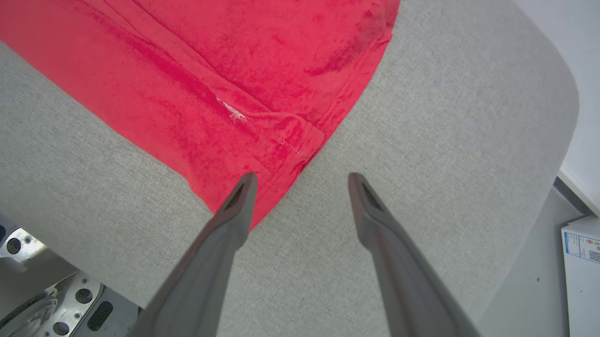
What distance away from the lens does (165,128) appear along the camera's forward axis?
0.180m

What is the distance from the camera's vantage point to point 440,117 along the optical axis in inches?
8.66

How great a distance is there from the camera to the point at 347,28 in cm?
18.9

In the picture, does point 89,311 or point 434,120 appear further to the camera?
point 89,311

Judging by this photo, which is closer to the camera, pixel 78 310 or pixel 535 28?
pixel 535 28

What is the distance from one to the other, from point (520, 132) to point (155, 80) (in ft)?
1.188

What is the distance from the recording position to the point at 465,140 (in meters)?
0.226

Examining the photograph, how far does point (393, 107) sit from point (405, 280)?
18.1 cm

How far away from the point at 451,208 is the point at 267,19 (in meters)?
0.245

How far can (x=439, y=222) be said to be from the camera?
22.2cm

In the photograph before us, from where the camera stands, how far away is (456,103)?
0.733ft

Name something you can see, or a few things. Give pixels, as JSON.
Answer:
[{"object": "white box", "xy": [581, 248]}]

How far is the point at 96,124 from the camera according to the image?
0.178 metres

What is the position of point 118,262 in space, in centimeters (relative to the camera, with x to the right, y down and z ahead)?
(-15.9, 8.5, 19.6)

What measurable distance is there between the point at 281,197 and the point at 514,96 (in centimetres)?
27.4

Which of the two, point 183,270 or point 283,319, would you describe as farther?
point 283,319

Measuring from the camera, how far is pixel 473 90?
22.8 centimetres

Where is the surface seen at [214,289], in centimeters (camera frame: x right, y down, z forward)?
(-2.3, 3.4, 6.3)
